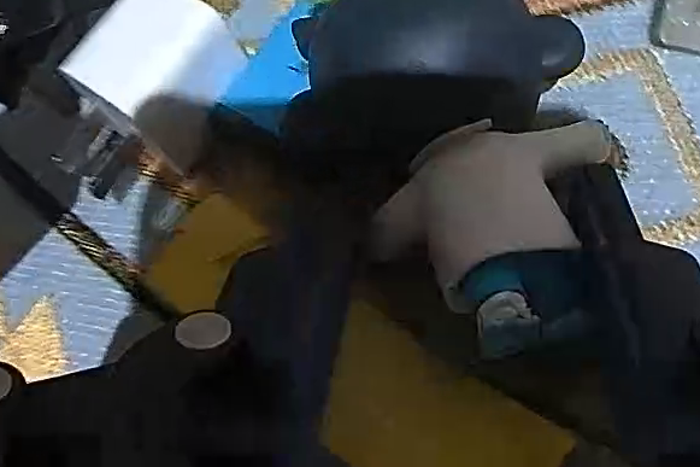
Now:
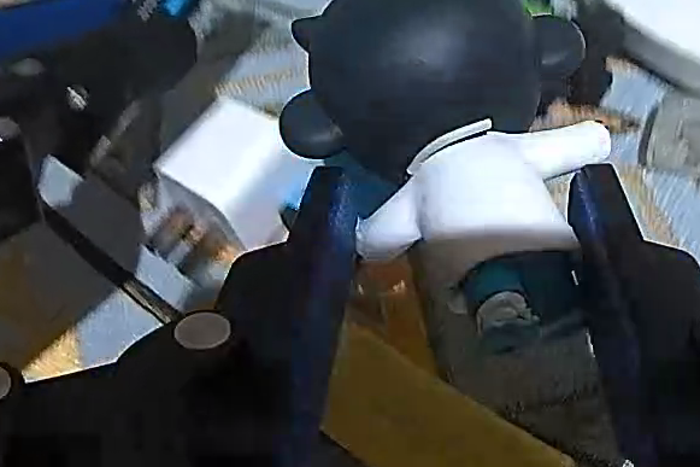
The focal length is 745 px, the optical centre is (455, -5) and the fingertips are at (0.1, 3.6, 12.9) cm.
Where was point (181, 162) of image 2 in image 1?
[90, 58]
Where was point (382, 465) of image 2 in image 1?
out of view
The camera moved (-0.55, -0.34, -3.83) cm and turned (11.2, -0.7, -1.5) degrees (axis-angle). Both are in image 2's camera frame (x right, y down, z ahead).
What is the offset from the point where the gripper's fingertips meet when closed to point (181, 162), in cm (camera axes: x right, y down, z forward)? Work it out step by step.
Match in image 1: (90, 58)
Lens distortion: too large to triangulate
Estimated depth ≈ 17.1 cm
Right of the camera ≈ -6.7 cm
Down from the camera ≈ 4.1 cm
Offset = (right, down, depth) - fingertips = (-6.7, 4.1, 17.1) - (0.1, 3.6, 12.9) = (-6.8, 0.5, 4.2) cm
Between the fingers? no
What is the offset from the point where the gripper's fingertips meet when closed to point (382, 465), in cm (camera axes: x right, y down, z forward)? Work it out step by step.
Match in image 1: out of view, so can't triangulate
Estimated depth ≈ 12.6 cm
Right of the camera ≈ -1.4 cm
Down from the camera ≈ 9.3 cm
Offset = (right, down, depth) - fingertips = (-1.4, 9.3, 12.6) - (0.1, 3.6, 12.9) = (-1.5, 5.7, -0.3) cm
Between the fingers? no
